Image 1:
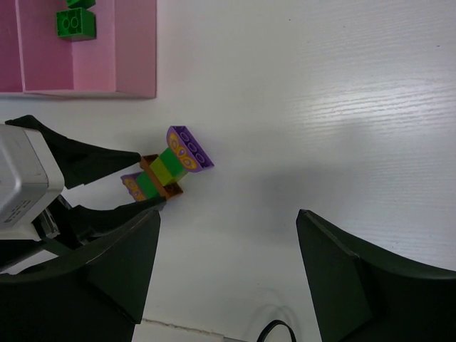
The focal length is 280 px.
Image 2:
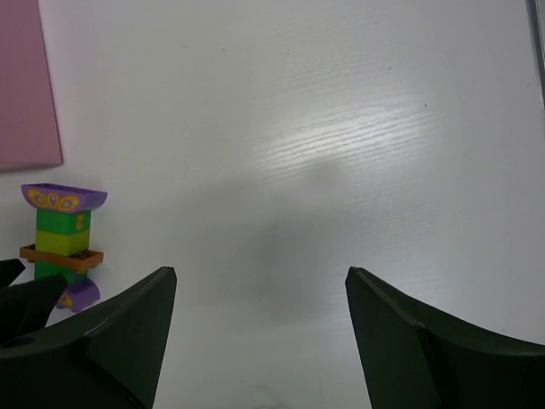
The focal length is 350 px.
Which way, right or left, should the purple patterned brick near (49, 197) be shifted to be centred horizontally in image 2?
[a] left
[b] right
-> b
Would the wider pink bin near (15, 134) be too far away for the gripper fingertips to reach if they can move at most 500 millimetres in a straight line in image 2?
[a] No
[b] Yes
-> a
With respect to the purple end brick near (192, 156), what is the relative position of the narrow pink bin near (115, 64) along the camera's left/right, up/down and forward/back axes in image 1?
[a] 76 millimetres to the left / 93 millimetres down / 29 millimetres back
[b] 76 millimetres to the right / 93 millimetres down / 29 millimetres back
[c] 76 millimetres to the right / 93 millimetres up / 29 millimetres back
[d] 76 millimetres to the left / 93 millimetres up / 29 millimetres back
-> d
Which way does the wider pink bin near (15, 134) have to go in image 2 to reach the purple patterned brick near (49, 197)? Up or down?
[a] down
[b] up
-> a
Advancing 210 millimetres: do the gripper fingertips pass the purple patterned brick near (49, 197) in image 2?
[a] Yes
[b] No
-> a
